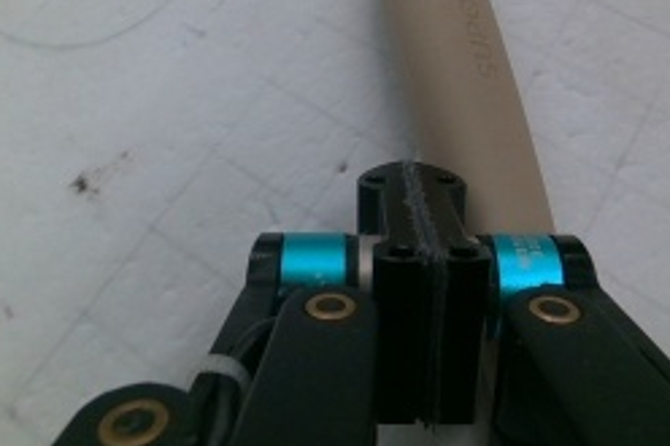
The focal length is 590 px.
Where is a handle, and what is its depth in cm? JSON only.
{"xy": [468, 120], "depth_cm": 9.1}
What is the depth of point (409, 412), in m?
0.077
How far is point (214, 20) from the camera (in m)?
0.133
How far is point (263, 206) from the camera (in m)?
0.116
